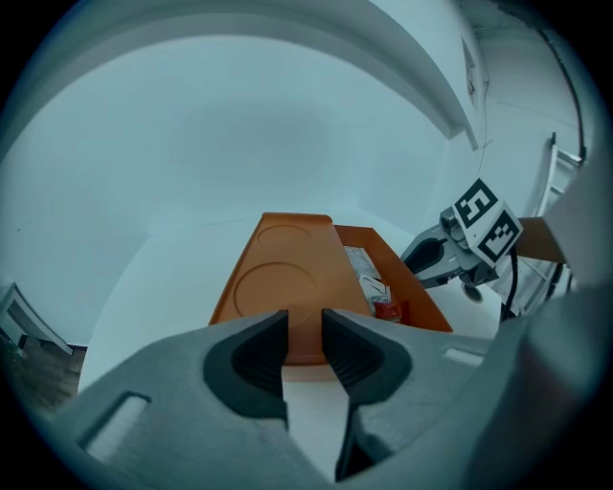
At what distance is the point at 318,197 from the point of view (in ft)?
1.714

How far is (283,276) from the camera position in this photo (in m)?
0.139

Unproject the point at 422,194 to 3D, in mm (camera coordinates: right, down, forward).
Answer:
(668, -284, 680)

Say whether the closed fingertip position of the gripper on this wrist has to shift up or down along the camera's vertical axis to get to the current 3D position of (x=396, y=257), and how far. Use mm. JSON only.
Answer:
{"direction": "up", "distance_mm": 28}

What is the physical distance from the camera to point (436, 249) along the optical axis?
18.6cm

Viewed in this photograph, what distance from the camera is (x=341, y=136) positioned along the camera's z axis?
0.429 m

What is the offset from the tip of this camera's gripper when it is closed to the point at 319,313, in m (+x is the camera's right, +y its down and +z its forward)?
(0.003, 0.006, 0.006)

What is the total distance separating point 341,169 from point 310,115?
21.9 cm

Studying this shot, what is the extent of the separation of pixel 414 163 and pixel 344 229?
2.306 ft

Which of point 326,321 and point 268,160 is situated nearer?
point 326,321

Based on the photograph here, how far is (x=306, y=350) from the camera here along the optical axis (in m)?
0.097

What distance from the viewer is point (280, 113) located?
12.69 inches

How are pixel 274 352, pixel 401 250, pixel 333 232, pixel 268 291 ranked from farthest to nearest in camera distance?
pixel 401 250
pixel 333 232
pixel 268 291
pixel 274 352

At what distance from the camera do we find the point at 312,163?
444 millimetres

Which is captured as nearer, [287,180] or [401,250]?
[401,250]

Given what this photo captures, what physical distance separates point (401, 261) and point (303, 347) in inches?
8.31

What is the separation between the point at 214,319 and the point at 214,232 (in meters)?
0.345

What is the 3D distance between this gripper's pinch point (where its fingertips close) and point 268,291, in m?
0.047

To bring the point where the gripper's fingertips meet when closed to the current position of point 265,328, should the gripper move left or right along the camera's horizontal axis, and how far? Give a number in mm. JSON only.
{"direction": "left", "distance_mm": 30}

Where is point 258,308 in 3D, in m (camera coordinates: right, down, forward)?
(-0.042, 0.056, 0.114)

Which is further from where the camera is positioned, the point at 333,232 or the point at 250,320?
the point at 333,232

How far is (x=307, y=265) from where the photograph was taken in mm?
150

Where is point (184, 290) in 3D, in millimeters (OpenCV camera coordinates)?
(-224, 85, 211)

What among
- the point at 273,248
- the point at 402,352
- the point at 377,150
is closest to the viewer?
the point at 402,352

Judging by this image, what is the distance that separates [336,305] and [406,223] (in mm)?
896

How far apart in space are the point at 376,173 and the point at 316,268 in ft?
2.048

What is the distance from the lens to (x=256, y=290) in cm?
12.5
